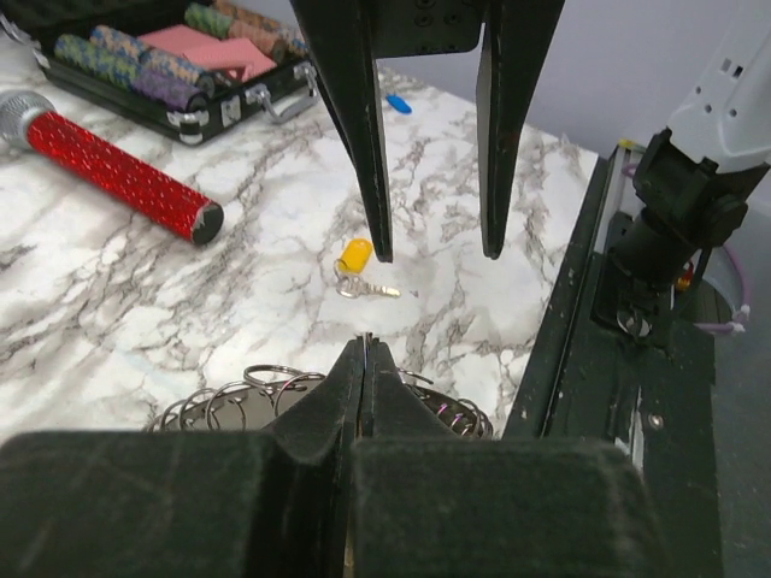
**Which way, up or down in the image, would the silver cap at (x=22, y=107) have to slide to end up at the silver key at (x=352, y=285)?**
Down.

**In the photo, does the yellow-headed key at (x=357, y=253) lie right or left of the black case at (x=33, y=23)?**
Right.

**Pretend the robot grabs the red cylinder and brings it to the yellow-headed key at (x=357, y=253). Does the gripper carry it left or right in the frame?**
Right.

